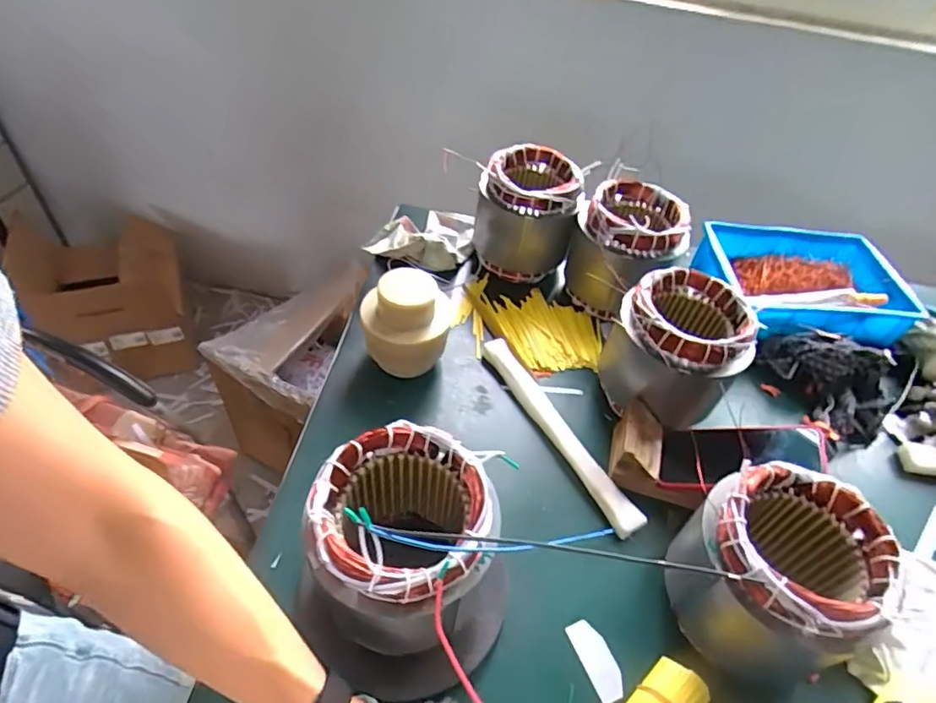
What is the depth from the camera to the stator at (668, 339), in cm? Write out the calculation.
Edge pixels: (722, 280), (663, 426)
True size across the view ~ 19.7 cm
Size in the image = sqrt((722 - 663)**2 + (426 - 280)**2) = 157 px
Focal length ~ 540 px
Distance = focal length * true size / size in the image = 540 * 19.7 / 157 = 67.8 cm
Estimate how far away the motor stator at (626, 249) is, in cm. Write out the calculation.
Edge pixels: (611, 178), (611, 320)
True size across the view ~ 21.1 cm
Size in the image = 320 - 178 = 142 px
Distance = focal length * true size / size in the image = 540 * 21.1 / 142 = 80.2 cm
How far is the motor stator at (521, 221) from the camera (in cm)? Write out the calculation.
Edge pixels: (528, 142), (528, 283)
True size across the view ~ 21.9 cm
Size in the image = 283 - 142 = 141 px
Distance = focal length * true size / size in the image = 540 * 21.9 / 141 = 83.9 cm
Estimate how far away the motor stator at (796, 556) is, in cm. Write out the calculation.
Edge pixels: (663, 572), (899, 572)
True size across the view ~ 21.8 cm
Size in the image = 899 - 663 = 236 px
Distance = focal length * true size / size in the image = 540 * 21.8 / 236 = 49.9 cm
